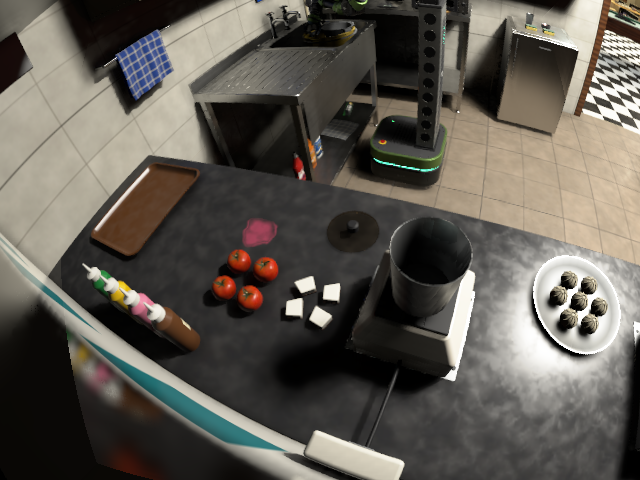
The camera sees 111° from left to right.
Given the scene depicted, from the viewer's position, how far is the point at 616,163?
200.6 centimetres

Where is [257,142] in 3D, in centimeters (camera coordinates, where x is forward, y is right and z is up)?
(214.7, -42.4, 66.1)

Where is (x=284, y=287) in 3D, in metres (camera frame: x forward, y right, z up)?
(0.730, -0.079, -0.106)

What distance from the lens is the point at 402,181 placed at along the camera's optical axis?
6.844ft

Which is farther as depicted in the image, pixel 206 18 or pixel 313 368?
pixel 206 18

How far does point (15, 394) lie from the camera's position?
0.039m

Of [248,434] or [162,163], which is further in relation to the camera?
[162,163]

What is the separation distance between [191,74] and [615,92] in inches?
188.27

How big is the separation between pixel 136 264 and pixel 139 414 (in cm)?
86.5

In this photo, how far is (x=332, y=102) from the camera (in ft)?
5.317

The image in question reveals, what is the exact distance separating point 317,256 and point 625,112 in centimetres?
423.2

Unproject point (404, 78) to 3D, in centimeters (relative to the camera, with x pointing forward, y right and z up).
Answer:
(269.3, 76.8, 146.8)

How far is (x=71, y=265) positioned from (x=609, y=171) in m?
3.470

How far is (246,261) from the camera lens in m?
0.748

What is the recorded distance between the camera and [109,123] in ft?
3.649

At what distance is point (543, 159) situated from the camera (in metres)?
2.125

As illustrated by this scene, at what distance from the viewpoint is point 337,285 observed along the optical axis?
694 mm

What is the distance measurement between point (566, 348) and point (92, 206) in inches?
64.05

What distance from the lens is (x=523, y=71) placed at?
6.541 ft

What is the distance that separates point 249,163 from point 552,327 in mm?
1966

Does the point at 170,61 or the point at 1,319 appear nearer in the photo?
the point at 1,319

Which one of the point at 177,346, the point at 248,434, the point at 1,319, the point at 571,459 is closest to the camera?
the point at 1,319

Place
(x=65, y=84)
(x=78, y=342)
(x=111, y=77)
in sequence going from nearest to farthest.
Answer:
(x=78, y=342) < (x=65, y=84) < (x=111, y=77)
